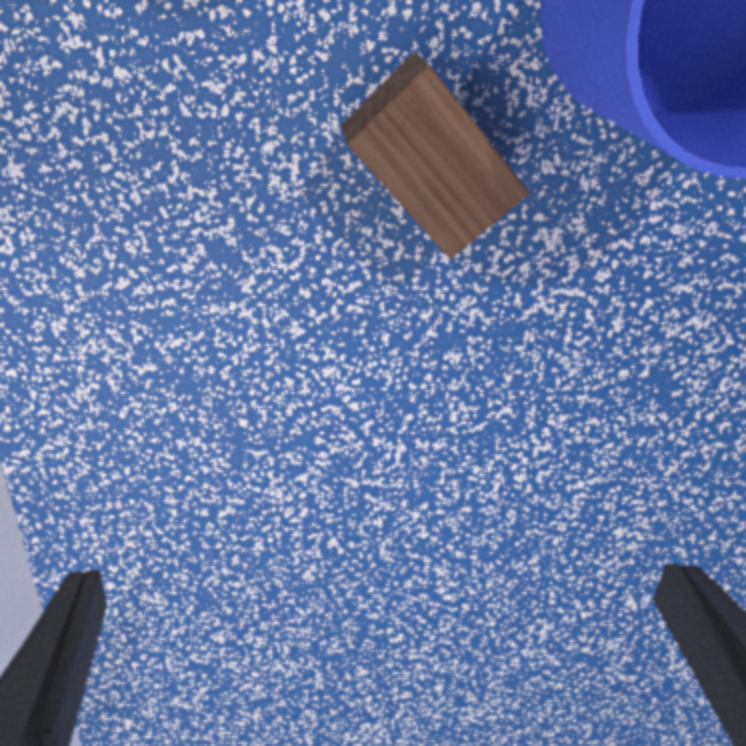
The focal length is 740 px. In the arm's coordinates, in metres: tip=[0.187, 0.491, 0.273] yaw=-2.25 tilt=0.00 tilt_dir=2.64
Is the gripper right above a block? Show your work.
Block: at (433, 157)
Going straight down, the gripper lands at: (318, 156)
Gap right in the picture ≈ 0.040 m
Gap up in the picture ≈ 0.008 m
Picture right, in the arm's axes = (cos(yaw), sin(yaw)) = (cos(-2.25), sin(-2.25)) = (-0.628, -0.778)
Picture up, in the arm's axes = (-sin(yaw), cos(yaw)) = (0.778, -0.628)
Move = gap right × picture right + gap up × picture up = 0.040 × (-0.628, -0.778) + 0.008 × (0.778, -0.628) = (-0.019, -0.036) m
New position = tip + move = (0.187, 0.491) + (-0.019, -0.036) = (0.168, 0.455) m
Distance to move = √((-0.019)² + (-0.036)²) = 0.041 m
Lined up (within 0.02 m)? 0.041 ≥ 0.02, so no
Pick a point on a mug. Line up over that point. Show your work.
Mug: at (741, 39)
Going straight down, the gripper lands at: (318, 156)
Gap right in the picture ≈ 0.154 m
Gap up in the picture ≈ 0.041 m
Picture right, in the arm's axes = (cos(yaw), sin(yaw)) = (cos(-2.25), sin(-2.25)) = (-0.628, -0.778)
Picture up, in the arm's axes = (-sin(yaw), cos(yaw)) = (0.778, -0.628)
Move = gap right × picture right + gap up × picture up = 0.154 × (-0.628, -0.778) + 0.041 × (0.778, -0.628) = (-0.065, -0.146) m
New position = tip + move = (0.187, 0.491) + (-0.065, -0.146) = (0.122, 0.345) m
Distance to move = √((-0.065)² + (-0.146)²) = 0.160 m
Lined up before moving (within 0.02 m)? 0.160 ≥ 0.02, so no
